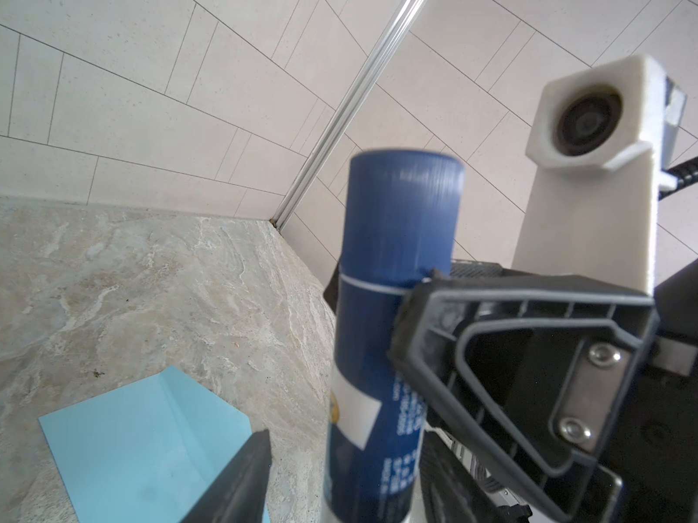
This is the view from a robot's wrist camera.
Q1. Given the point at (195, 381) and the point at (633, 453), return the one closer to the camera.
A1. point at (633, 453)

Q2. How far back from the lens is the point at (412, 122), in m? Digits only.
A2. 0.723

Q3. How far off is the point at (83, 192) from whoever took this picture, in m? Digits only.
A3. 0.484

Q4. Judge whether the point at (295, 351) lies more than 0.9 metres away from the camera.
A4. no

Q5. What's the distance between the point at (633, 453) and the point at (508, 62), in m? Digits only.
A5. 0.743

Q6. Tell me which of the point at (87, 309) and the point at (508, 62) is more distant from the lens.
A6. point at (508, 62)

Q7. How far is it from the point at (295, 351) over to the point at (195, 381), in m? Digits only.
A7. 0.187

